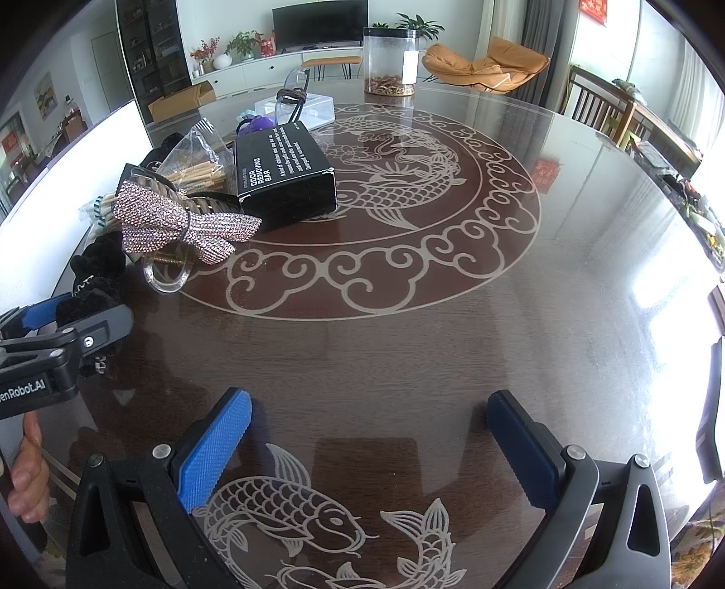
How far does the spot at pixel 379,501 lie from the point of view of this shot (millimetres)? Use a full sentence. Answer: The z-distance from the camera to the spot at pixel 379,501 is 94 millimetres.
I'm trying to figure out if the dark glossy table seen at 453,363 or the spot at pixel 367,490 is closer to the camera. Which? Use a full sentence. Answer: The nearer to the camera, of the dark glossy table seen at 453,363 and the spot at pixel 367,490, is the spot at pixel 367,490.
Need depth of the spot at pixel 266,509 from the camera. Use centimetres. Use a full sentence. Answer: From where the picture was taken, the spot at pixel 266,509 is about 9.0 centimetres away.
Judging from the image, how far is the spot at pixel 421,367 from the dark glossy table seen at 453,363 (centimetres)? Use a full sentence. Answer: The vector from the spot at pixel 421,367 to the dark glossy table seen at 453,363 has a length of 1.6 centimetres.
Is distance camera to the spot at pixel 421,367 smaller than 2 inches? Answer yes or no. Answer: no
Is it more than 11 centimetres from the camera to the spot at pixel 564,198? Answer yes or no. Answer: yes
